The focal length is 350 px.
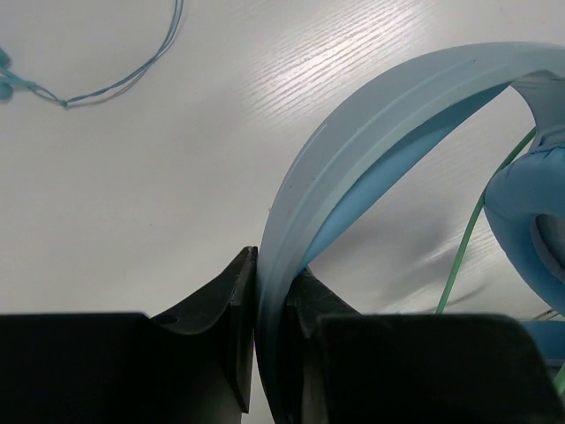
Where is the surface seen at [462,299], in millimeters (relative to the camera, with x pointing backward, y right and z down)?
(-294, 152, 71)

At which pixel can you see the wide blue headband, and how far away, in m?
[380,132], 0.090 m

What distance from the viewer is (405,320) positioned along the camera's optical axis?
0.033m

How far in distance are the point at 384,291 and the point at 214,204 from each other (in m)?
0.163

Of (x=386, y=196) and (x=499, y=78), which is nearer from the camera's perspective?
(x=499, y=78)

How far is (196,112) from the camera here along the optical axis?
28.8 centimetres

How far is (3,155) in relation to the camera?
29.4 cm

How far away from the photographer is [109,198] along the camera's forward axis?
0.968 ft

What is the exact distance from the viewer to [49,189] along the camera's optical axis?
0.295 metres

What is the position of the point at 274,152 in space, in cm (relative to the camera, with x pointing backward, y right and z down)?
(-28.9, -0.8, -5.4)

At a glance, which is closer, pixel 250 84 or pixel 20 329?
pixel 20 329

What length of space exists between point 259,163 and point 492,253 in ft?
0.690

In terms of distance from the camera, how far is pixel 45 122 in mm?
291

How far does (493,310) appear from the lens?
29.4 cm

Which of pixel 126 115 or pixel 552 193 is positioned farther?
pixel 126 115

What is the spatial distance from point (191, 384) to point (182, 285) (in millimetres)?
258

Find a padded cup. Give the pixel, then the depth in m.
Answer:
[530,213], 0.155 m

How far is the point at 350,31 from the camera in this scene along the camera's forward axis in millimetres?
280

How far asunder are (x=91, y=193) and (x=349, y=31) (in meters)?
0.255
